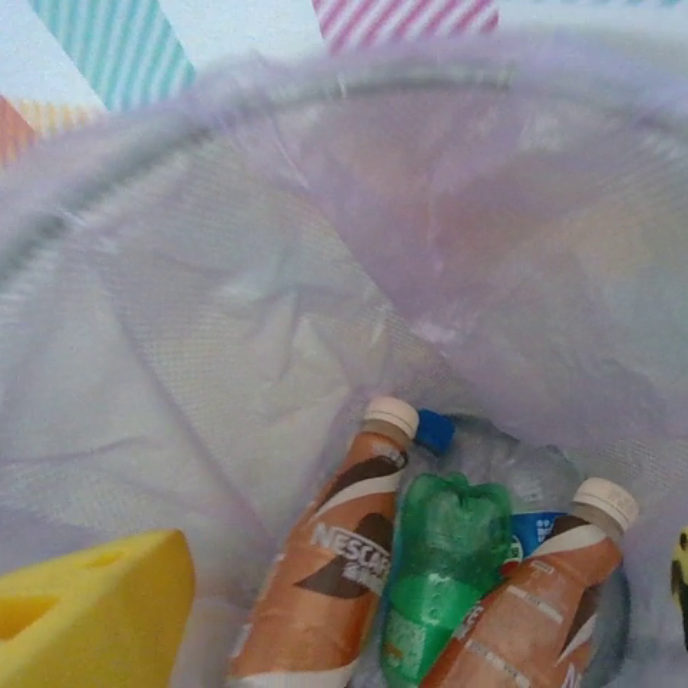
Gust hitting the bin at (185, 316) on its centre-facing side: would it move right or left in the photo?
[A] left
[B] right
Answer: [A]
Say the bin at (185, 316) is blown rightward. Does it drift toward the middle or the edge of the image?
[A] the middle
[B] the edge
Answer: [A]
